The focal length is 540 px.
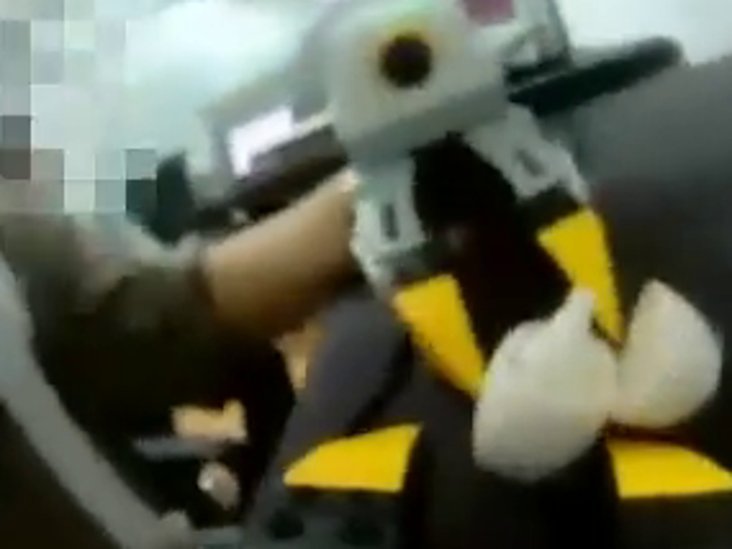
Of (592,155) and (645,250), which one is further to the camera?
(592,155)

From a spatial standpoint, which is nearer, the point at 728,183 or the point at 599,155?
the point at 728,183

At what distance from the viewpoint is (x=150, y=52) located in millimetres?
2481

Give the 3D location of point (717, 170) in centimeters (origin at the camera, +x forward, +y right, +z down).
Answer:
(25.4, 19.6, -5.5)

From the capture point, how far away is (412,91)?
0.21m

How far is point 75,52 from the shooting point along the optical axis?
2.47 metres

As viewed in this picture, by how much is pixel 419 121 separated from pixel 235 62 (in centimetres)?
252.4

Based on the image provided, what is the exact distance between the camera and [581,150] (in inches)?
16.83

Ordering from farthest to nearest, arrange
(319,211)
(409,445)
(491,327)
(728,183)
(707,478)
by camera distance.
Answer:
(319,211) → (728,183) → (491,327) → (409,445) → (707,478)

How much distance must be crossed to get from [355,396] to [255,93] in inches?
97.05

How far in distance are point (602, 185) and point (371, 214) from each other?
185mm

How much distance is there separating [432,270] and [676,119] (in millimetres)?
338

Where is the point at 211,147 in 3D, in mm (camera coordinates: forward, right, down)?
(2524, -768, -578)

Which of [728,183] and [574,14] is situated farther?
[574,14]

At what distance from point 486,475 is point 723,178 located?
21.3cm

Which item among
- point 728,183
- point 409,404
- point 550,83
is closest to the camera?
point 409,404

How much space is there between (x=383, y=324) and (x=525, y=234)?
112mm

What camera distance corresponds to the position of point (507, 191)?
205 mm

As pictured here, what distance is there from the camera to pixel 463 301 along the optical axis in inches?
6.84

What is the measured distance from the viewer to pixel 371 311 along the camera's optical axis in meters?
0.30

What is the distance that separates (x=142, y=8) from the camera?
240.5cm

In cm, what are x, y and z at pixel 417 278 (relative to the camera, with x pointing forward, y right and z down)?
(18.6, 1.7, 0.1)

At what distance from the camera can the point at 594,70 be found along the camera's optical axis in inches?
46.33
